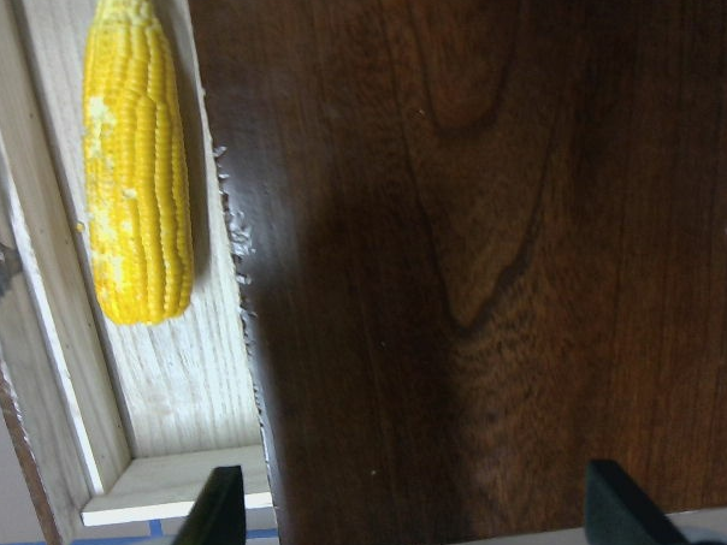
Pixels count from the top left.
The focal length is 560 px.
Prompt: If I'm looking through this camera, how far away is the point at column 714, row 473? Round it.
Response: 12 inches.

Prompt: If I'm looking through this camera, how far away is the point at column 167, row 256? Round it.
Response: 11 inches.

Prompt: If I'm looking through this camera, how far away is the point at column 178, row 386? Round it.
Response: 14 inches.

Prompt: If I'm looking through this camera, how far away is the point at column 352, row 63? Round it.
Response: 9 inches.

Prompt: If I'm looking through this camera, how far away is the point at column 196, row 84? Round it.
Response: 12 inches.

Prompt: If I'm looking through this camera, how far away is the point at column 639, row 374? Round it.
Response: 11 inches.

